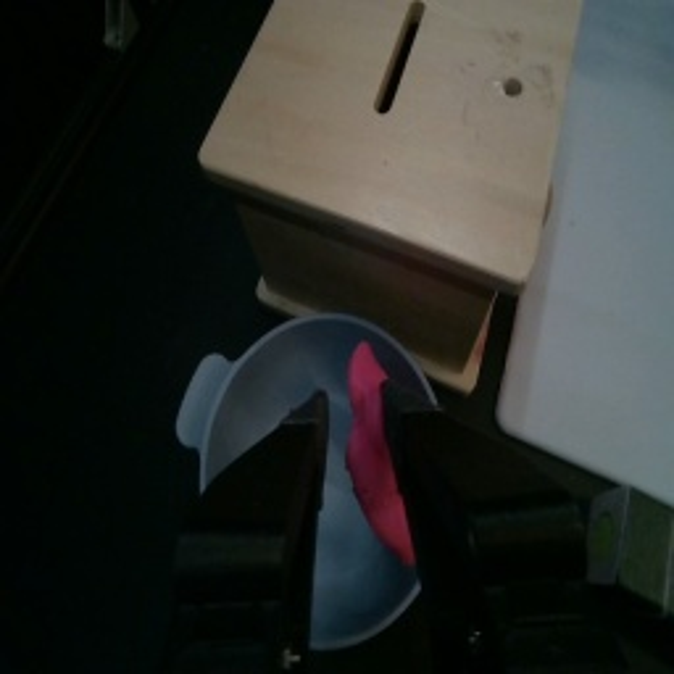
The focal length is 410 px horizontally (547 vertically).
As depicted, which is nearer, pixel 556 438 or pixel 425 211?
pixel 425 211

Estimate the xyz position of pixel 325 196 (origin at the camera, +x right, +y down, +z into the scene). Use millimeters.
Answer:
(-6, -48, 181)

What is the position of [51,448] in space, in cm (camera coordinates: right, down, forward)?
(-18.6, 5.1, 26.2)

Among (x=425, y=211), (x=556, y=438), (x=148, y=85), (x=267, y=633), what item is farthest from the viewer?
(x=148, y=85)

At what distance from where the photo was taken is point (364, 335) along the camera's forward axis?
22.5cm

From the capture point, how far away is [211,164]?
0.193 metres

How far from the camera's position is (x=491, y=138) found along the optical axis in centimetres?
17.9

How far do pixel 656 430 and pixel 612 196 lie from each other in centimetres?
11.5

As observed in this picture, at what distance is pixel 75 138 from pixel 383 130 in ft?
0.912

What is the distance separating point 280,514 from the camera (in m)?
0.075

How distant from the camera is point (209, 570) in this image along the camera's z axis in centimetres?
7.0

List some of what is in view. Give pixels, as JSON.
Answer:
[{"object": "blue-grey bowl", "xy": [267, 419]}, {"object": "pink dough ring", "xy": [375, 472]}]

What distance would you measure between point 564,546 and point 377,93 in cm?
17.2

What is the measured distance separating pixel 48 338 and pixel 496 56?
1.015 ft

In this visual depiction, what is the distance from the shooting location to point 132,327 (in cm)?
28.3

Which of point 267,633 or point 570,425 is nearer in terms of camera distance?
point 267,633

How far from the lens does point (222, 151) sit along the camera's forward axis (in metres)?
0.194

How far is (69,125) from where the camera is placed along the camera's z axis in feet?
1.087
